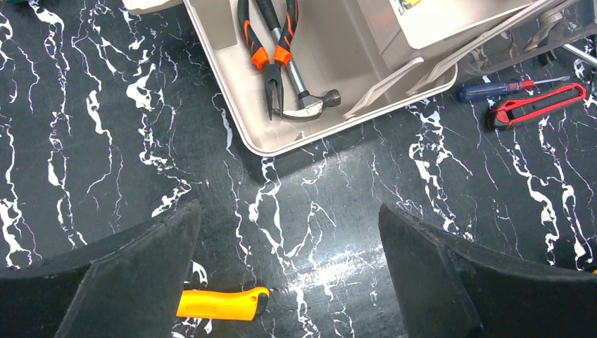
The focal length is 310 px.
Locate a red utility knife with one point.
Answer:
(538, 105)

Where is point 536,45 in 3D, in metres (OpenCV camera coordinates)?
(0.248, -0.129, 0.306)

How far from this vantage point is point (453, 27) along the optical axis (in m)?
0.262

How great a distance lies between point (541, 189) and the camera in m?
0.401

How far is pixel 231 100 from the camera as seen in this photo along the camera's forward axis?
253 millimetres

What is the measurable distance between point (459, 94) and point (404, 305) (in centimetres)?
37.0

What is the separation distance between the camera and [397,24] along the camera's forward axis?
22.4 cm

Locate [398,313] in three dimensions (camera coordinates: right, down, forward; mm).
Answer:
(125, 167, 358)

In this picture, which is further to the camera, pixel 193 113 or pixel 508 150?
pixel 508 150

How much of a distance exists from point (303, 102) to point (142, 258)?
29.0cm

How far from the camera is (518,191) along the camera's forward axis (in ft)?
1.303

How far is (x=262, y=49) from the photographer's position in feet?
1.154

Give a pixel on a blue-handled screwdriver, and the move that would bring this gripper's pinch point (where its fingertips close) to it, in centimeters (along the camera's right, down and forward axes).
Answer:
[503, 88], offset (27.9, -12.8, 24.5)

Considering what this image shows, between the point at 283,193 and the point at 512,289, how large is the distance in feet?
1.005

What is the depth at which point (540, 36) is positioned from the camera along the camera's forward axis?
0.287 metres

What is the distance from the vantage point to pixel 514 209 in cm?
39.3

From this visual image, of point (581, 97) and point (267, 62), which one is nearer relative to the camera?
point (267, 62)

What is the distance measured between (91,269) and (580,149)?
0.567 m

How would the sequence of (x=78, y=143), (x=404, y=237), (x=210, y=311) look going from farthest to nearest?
(x=78, y=143) → (x=210, y=311) → (x=404, y=237)

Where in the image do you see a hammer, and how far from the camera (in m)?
[310, 105], 0.357 m
